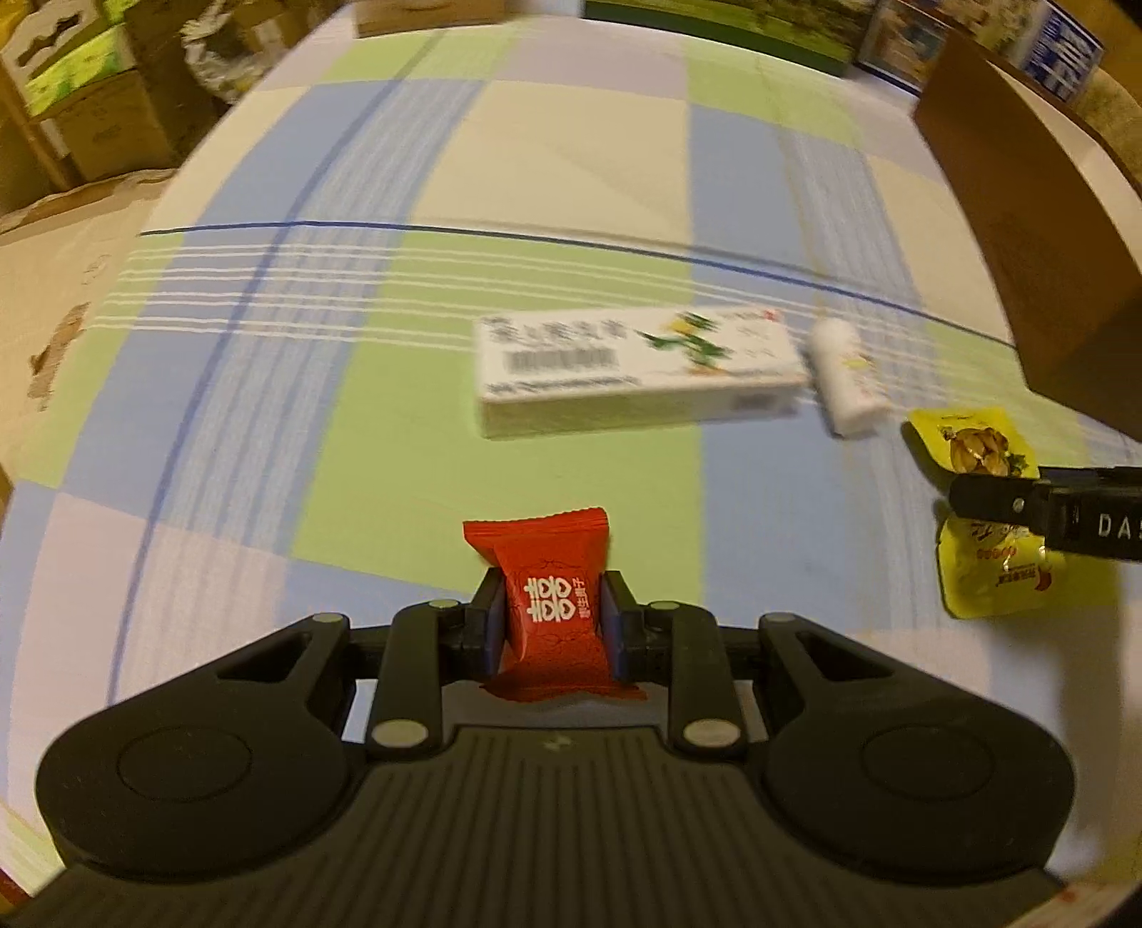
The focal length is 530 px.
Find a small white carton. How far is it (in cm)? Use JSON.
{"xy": [569, 368], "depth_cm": 18.5}
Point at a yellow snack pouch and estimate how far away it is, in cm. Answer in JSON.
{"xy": [961, 440], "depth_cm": 19.4}
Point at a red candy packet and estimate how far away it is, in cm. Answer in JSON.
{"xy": [553, 559], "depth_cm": 14.8}
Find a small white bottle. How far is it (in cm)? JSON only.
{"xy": [854, 397], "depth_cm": 19.2}
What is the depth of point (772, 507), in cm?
19.4
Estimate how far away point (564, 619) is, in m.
0.14
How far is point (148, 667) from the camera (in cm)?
14.9
